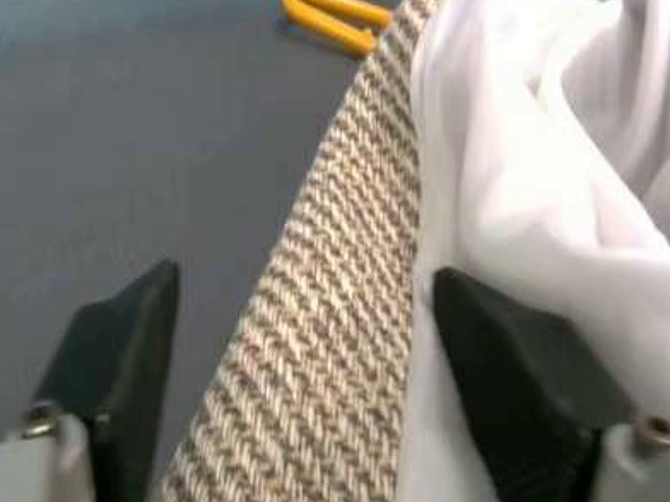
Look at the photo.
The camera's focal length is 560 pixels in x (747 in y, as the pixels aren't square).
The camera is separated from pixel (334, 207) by 6.2 inches.
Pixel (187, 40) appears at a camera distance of 14.4 inches.
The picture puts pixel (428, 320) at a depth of 5.5 inches.
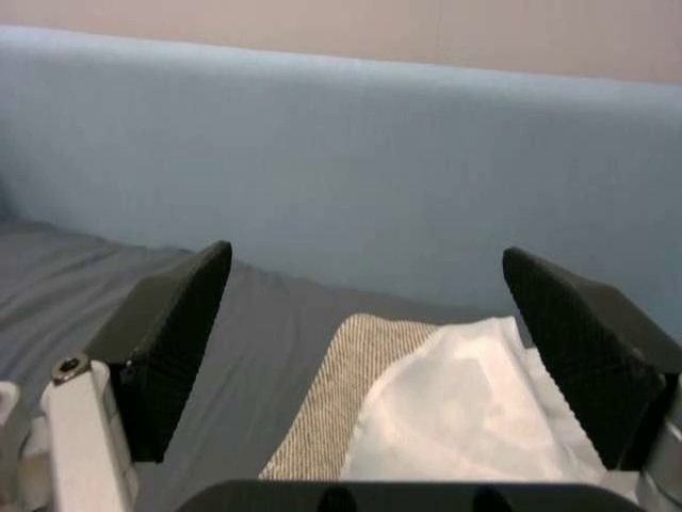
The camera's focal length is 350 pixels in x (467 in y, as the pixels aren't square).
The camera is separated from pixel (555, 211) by 27.1 inches.
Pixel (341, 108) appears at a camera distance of 28.2 inches.
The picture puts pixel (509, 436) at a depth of 12.9 inches.
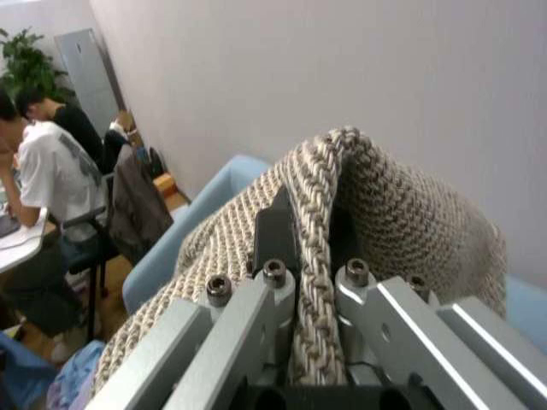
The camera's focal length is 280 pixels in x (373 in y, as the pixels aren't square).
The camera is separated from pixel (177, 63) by 73.4 inches.
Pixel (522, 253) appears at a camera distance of 21.5 inches.
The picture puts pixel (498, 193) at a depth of 21.9 inches.
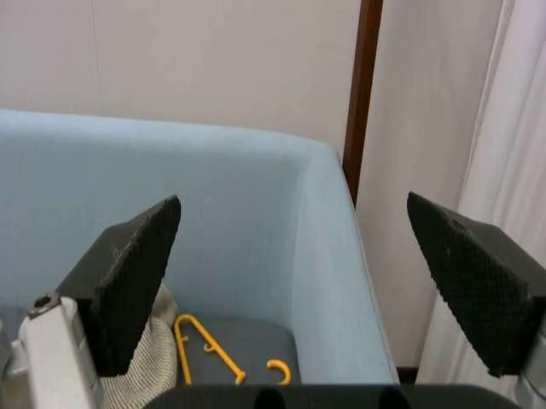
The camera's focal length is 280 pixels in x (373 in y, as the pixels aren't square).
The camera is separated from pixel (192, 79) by 30.7 inches.
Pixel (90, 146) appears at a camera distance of 27.0 inches.
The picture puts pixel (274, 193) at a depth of 27.8 inches.
